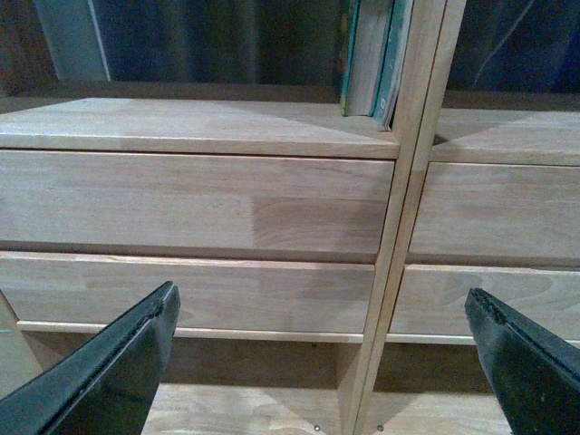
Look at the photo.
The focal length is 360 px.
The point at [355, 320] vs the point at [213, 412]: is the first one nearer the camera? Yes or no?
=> yes
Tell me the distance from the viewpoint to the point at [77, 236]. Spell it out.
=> forty-eight centimetres
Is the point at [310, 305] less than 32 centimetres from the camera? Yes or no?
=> no
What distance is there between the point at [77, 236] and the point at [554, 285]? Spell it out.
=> sixty-six centimetres
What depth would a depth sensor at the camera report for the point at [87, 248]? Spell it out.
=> forty-nine centimetres
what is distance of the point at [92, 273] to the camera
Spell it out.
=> fifty-one centimetres
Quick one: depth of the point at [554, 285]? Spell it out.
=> fifty centimetres
